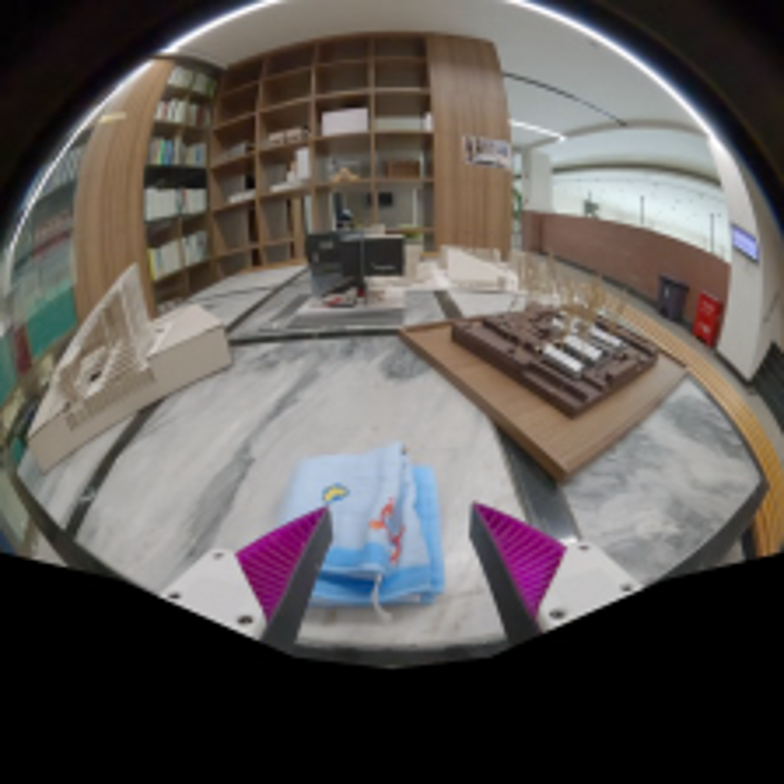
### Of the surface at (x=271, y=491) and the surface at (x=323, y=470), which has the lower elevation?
The surface at (x=271, y=491).

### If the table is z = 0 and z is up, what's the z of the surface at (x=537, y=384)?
2.2 centimeters.

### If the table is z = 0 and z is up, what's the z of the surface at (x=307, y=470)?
4.2 centimeters.

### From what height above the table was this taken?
24.1 centimeters.

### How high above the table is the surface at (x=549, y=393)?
2.1 centimeters.

